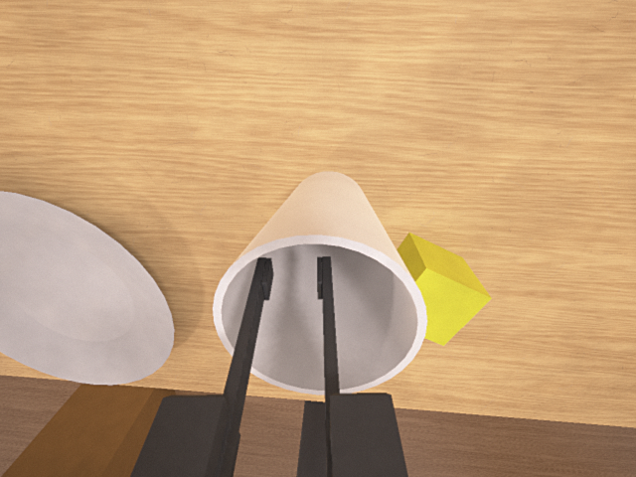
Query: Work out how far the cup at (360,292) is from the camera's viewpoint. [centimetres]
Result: 15.6
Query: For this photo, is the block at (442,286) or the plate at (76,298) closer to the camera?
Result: block
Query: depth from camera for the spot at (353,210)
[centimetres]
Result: 11.6
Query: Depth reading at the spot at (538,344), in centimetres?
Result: 25.1
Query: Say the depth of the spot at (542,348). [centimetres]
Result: 25.3
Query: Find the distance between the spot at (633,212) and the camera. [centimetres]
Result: 19.1
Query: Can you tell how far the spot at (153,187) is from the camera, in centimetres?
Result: 20.5
